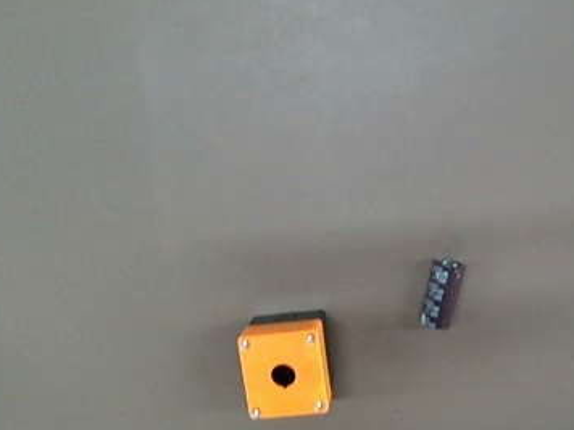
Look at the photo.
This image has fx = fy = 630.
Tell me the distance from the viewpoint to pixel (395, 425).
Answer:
Maybe 60.5 centimetres.
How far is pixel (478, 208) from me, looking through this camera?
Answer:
The depth is 56.0 centimetres.
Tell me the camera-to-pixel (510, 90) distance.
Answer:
The camera is 54.0 centimetres from pixel (510, 90).
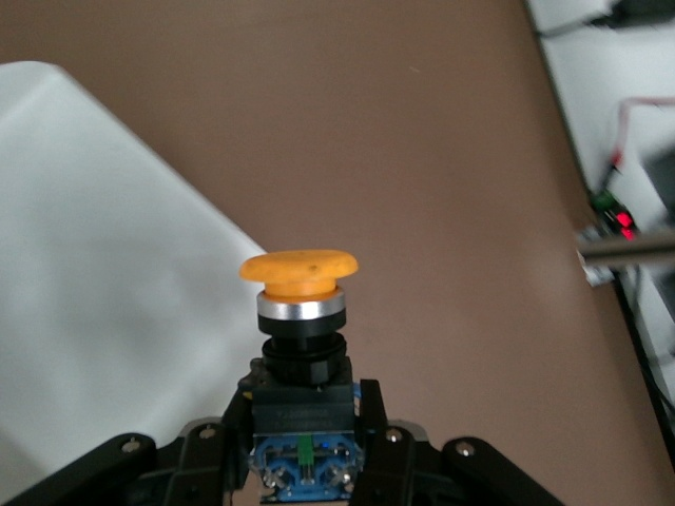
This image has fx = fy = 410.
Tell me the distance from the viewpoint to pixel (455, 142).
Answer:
Maybe 55.1 centimetres.
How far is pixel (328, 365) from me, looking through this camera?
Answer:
The depth is 13.7 centimetres.
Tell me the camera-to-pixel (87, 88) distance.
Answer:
The camera is 47.2 centimetres from pixel (87, 88).
